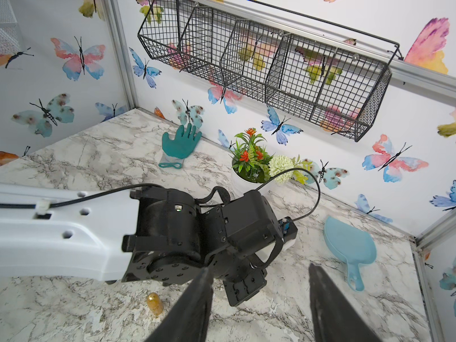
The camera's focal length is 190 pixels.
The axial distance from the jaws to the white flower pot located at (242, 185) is 14.1 in.
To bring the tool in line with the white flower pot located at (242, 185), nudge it left.
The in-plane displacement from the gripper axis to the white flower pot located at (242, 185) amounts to 1.5 in left and 6.5 in down.
